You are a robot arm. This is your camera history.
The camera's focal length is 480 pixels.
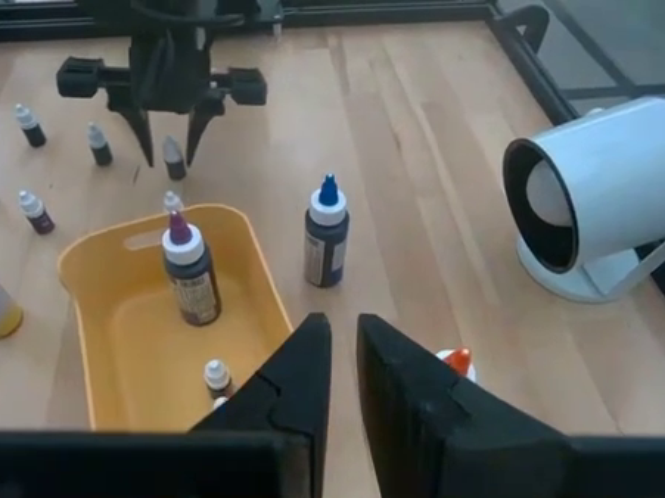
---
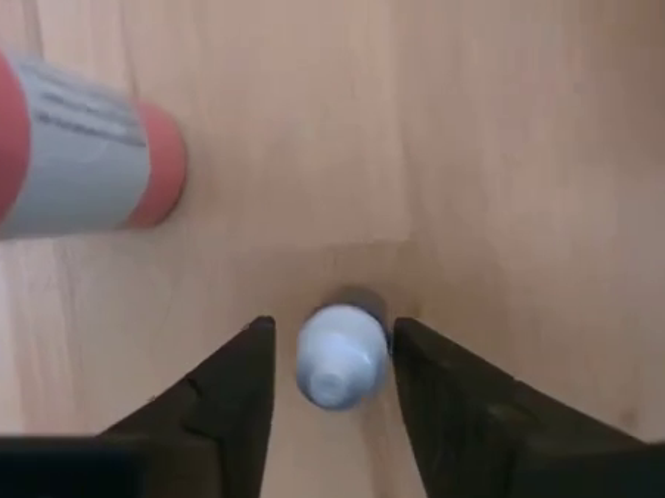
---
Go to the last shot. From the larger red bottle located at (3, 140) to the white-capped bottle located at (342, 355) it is 6.6 cm.
